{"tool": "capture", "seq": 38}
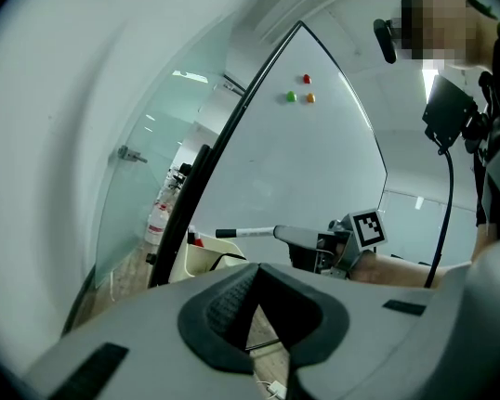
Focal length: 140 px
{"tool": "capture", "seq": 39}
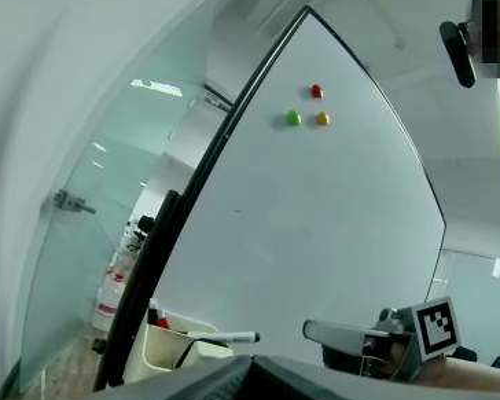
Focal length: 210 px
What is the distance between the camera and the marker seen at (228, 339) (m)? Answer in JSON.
{"estimate_m": 0.243}
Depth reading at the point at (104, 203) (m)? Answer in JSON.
{"estimate_m": 1.040}
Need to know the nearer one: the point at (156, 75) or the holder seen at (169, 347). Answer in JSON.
{"estimate": "holder seen at (169, 347)"}
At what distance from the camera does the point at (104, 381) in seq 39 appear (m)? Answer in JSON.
{"estimate_m": 0.195}
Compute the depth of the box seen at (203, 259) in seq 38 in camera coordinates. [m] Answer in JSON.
{"estimate_m": 0.238}
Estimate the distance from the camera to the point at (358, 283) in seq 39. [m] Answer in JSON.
{"estimate_m": 0.476}
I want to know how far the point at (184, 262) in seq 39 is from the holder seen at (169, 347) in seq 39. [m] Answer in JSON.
{"estimate_m": 0.122}
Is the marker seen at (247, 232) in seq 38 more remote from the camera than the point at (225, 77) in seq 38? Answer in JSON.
{"estimate": false}
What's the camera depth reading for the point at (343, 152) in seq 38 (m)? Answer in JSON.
{"estimate_m": 0.455}
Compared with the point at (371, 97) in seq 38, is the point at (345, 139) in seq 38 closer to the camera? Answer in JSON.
{"estimate": true}
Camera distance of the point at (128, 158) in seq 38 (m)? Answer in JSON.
{"estimate_m": 0.655}
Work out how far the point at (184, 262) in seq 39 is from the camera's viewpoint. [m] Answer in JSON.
{"estimate_m": 0.285}
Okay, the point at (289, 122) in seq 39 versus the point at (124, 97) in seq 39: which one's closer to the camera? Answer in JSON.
{"estimate": "point at (289, 122) in seq 39"}
